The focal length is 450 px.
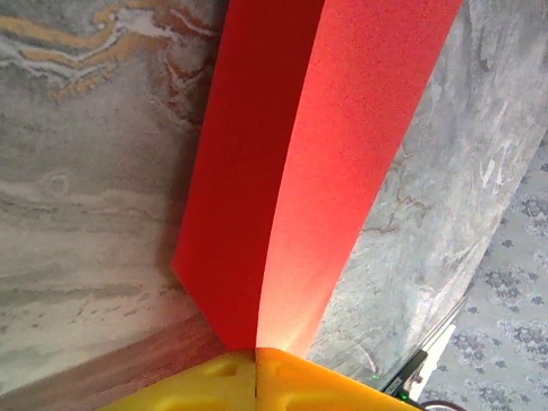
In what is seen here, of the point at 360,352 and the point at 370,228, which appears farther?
the point at 360,352

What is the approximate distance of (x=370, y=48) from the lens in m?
0.090

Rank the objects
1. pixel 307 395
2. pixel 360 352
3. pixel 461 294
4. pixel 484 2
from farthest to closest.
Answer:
1. pixel 461 294
2. pixel 360 352
3. pixel 484 2
4. pixel 307 395

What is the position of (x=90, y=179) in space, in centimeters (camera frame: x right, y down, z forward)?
(-3.0, -0.4, 7.0)

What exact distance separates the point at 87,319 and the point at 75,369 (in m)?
0.012

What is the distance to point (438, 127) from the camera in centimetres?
20.3

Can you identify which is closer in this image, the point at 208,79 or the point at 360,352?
the point at 208,79

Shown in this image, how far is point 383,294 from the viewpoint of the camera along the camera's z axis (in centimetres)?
25.6

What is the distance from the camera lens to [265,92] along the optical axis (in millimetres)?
75

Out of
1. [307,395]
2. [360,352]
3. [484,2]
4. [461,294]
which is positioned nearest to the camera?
[307,395]

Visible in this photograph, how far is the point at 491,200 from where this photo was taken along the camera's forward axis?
1.398ft

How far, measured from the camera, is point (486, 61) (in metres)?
0.217

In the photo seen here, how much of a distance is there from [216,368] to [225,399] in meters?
0.011

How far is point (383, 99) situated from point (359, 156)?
0.014m

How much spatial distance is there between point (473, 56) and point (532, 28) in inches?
3.67

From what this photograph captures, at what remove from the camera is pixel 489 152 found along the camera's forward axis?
319 mm

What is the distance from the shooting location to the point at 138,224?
0.083 meters

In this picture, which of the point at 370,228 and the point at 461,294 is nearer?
the point at 370,228

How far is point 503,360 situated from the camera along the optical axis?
0.676 m

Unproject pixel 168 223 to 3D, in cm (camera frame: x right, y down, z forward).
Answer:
(-2.2, 0.4, 8.9)

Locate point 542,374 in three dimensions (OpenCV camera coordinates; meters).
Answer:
(0.381, 0.240, 0.648)

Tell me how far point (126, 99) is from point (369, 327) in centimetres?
23.1

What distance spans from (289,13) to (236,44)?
1.1 centimetres
